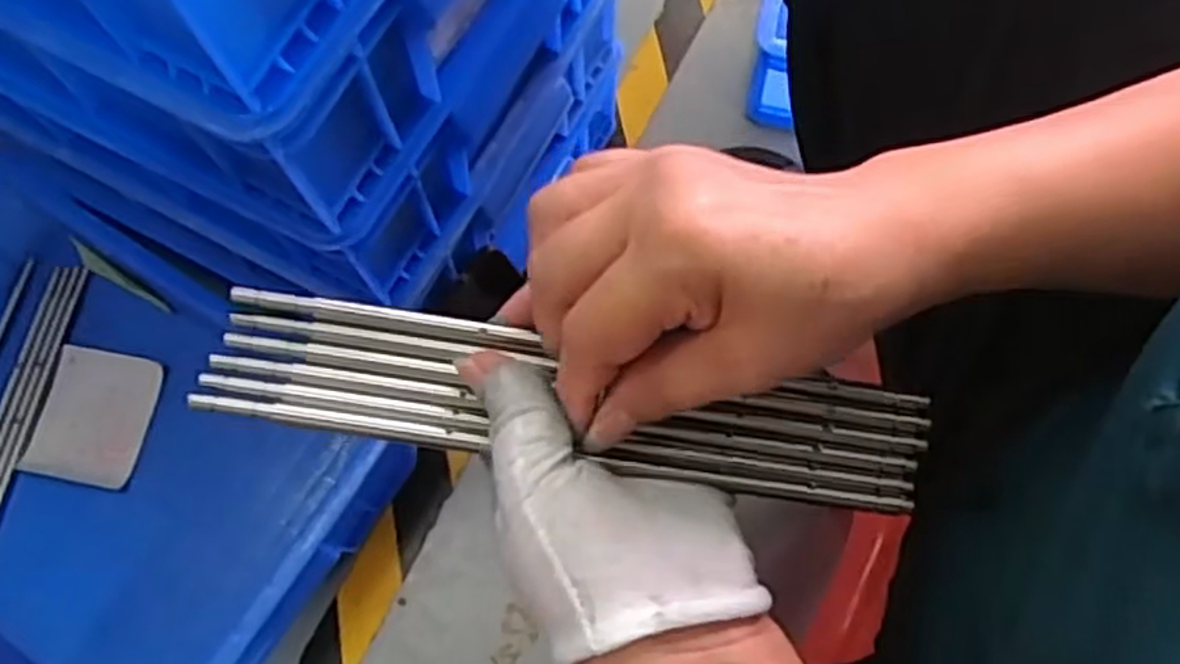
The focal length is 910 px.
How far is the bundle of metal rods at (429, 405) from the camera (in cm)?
32.2
